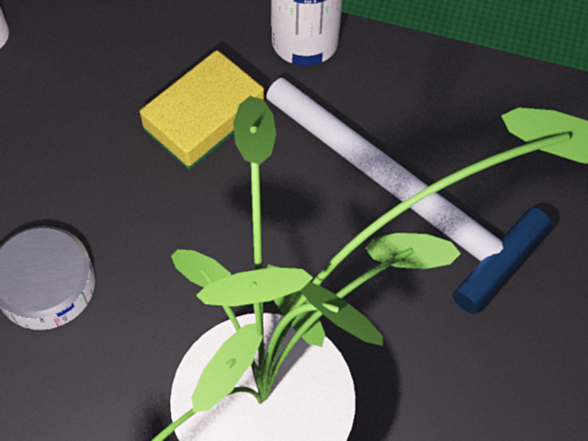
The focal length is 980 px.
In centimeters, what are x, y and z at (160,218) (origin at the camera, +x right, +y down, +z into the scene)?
(-12.1, -0.2, 88.9)

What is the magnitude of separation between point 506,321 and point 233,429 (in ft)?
0.937

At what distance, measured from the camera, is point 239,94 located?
91.3cm

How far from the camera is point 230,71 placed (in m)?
0.925

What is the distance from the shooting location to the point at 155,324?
841 mm

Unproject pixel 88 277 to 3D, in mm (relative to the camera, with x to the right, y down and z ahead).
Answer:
(-173, 48, 827)

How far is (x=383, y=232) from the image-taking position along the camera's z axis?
88.6 centimetres

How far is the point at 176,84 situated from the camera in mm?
917

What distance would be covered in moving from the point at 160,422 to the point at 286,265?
0.175m

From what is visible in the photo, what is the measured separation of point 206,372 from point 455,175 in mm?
190

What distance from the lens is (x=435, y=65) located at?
0.973m

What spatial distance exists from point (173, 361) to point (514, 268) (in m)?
0.303

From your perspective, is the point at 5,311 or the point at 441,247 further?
the point at 5,311

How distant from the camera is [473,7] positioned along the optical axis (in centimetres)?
214.3

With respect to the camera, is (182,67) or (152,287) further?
(182,67)

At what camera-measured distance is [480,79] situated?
966 mm

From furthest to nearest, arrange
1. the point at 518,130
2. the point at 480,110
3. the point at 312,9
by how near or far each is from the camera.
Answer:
the point at 480,110 → the point at 312,9 → the point at 518,130
